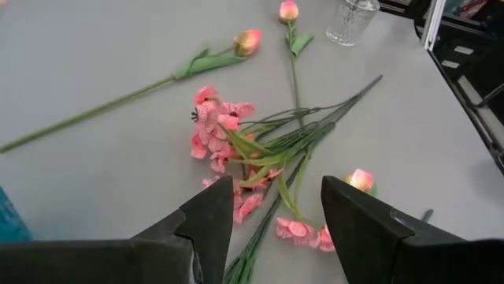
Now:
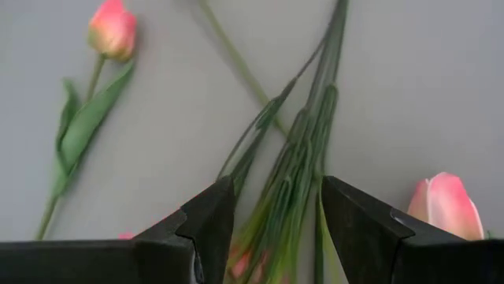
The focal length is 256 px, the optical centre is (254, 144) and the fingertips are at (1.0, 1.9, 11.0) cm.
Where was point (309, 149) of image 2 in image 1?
[308, 136]
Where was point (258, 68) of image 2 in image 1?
[304, 95]
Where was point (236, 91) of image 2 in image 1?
[289, 97]
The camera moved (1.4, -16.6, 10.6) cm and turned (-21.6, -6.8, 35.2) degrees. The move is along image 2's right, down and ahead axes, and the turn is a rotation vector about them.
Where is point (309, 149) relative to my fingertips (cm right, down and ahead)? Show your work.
Same point in image 1: (308, 136)
Lens distortion: small
With the camera's turn undone = (308, 136) rotated by (21.6, 6.8, -35.2) degrees = (298, -8)
Parallax in y = -8 - 149 = -157 px
Pixels from centre = -8 - 144 = -152 px
Depth = (focal length · move down - pixels from centre · move ahead) / parallax = (256 · (-16.6) - (-152) · 10.6) / (-157) = (-4249.6 - (-1611.2)) / (-157) = -2638.4 / (-157) = 16.8 cm
Right of the camera = (x - centre x) · depth / focal length = (309 - 254) · 16.8 / 256 = 3.6 cm
Down from the camera = (y - centre y) · depth / focal length = (149 - 144) · 16.8 / 256 = 0.3 cm
From the fingertips = (right, down, depth) - fingertips = (3.6, 0.3, 16.8) - (1.0, 1.9, 11.0) = (2.6, -1.6, 5.8) cm
Would closing now pinch that exact spot? no
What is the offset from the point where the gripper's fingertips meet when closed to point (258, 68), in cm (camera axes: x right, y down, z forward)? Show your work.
Same point in image 1: (304, 95)
Lens distortion: small
With the camera's turn undone = (304, 95) rotated by (21.6, 6.8, -35.2) degrees = (268, -51)
Parallax in y = -51 - 68 = -119 px
Pixels from centre = -51 - 144 = -195 px
Depth = (focal length · move down - pixels from centre · move ahead) / parallax = (256 · (-16.6) - (-195) · 10.6) / (-119) = (-4249.6 - (-2067)) / (-119) = -2182.6 / (-119) = 18.3 cm
Right of the camera = (x - centre x) · depth / focal length = (258 - 254) · 18.3 / 256 = 0.3 cm
Down from the camera = (y - centre y) · depth / focal length = (68 - 144) · 18.3 / 256 = -5.4 cm
From the fingertips = (right, down, depth) - fingertips = (0.3, -5.4, 18.3) - (1.0, 1.9, 11.0) = (-0.7, -7.3, 7.3) cm
Would closing now pinch that exact spot? no
